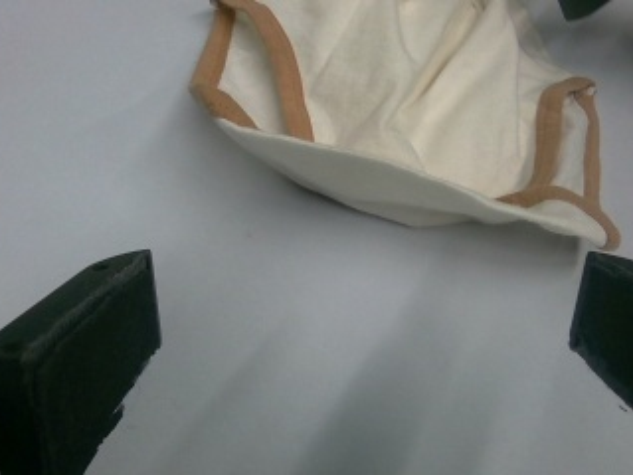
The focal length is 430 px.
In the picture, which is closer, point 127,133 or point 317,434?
point 317,434

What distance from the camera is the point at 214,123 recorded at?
0.621 feet

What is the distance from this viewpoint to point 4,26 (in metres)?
0.204

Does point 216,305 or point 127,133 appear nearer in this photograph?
point 216,305

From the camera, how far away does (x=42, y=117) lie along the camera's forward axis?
6.90 inches

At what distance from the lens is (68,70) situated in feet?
0.635

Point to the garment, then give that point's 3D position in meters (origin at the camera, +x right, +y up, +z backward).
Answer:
[402,109], at (0.042, 0.062, -0.208)

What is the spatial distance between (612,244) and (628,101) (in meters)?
0.132

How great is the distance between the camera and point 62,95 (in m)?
0.184

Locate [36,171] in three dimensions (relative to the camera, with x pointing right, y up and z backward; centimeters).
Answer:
(-10.3, 2.4, -16.0)

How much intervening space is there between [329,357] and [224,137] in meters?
0.104

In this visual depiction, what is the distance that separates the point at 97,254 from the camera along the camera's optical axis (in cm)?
14.5

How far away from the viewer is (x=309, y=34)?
0.736 feet

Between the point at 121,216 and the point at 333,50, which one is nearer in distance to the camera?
the point at 121,216

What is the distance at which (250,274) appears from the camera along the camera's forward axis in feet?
0.493

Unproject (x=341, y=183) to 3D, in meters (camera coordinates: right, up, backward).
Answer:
(0.009, 0.020, -0.160)

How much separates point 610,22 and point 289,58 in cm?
27.6

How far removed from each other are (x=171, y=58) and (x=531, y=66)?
20.9 centimetres
